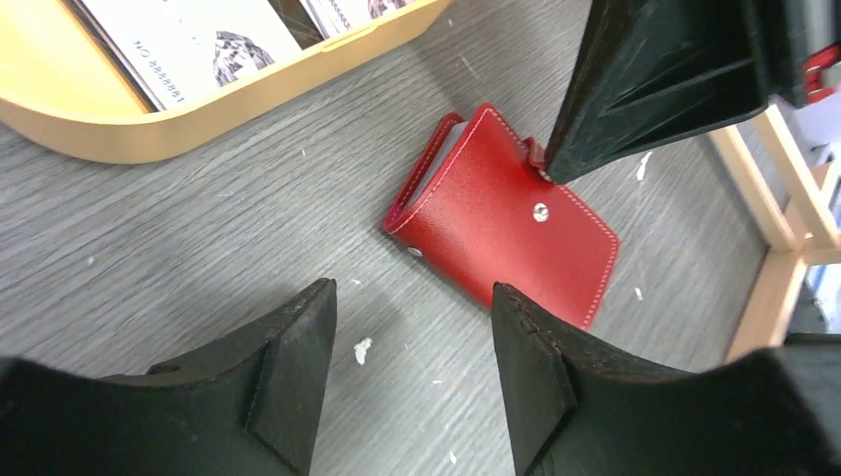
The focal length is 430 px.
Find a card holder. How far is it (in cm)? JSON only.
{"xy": [500, 227], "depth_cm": 18.8}
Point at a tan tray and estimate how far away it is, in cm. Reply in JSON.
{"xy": [48, 109], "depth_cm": 9.7}
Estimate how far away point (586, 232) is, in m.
0.212
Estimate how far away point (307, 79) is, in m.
0.153
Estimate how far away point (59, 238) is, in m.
0.128
